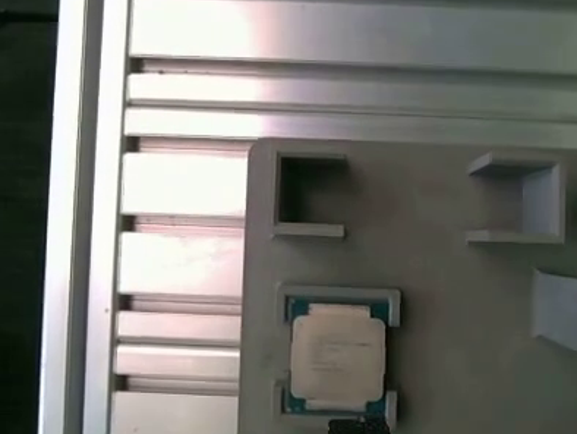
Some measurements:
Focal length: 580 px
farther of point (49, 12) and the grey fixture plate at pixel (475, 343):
Point (49, 12)
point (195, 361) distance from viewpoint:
29 cm
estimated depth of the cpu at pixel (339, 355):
27 cm
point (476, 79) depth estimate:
29 cm
